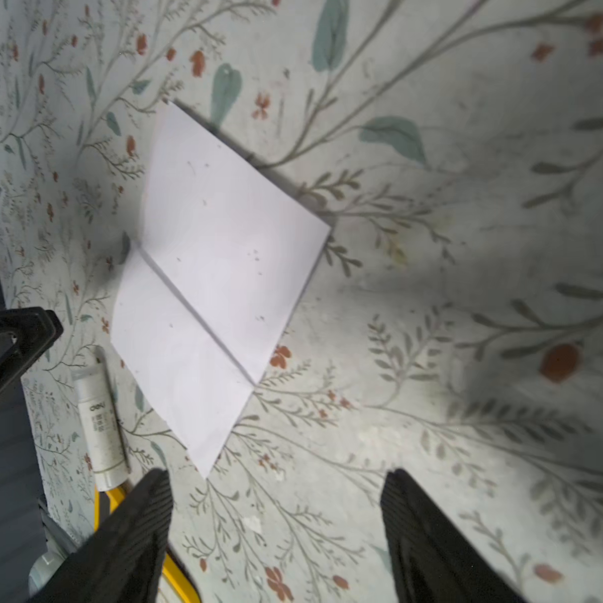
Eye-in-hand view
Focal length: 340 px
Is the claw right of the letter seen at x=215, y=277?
Yes.
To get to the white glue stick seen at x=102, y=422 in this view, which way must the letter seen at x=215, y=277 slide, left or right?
Left.
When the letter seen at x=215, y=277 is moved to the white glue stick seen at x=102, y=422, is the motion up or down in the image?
Down.
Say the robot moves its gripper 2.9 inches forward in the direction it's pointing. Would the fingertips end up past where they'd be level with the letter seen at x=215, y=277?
No.
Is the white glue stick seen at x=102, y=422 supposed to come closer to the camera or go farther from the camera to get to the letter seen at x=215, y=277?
Closer.
